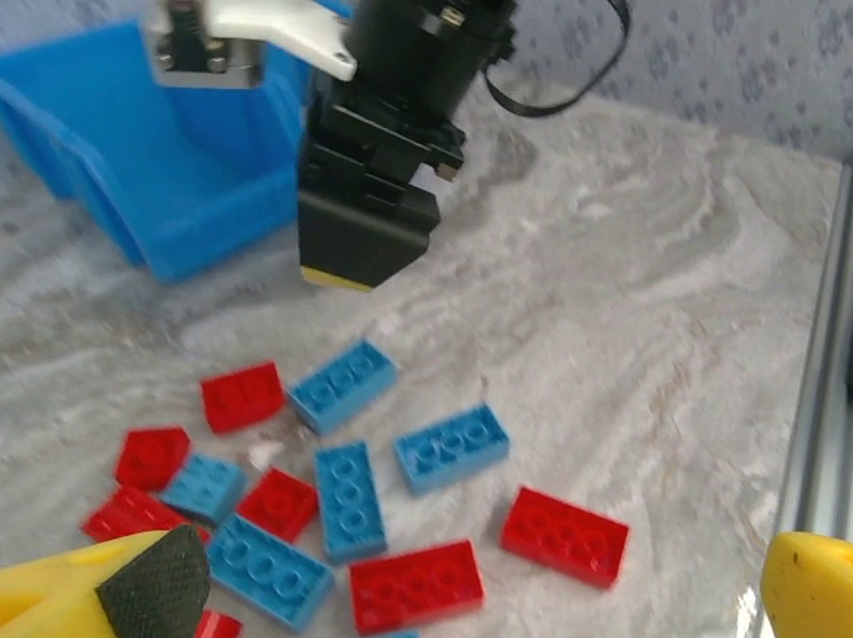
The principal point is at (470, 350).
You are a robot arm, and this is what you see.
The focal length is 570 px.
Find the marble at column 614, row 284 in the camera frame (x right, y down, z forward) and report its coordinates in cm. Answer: (11.8, -5.4, 47.0)
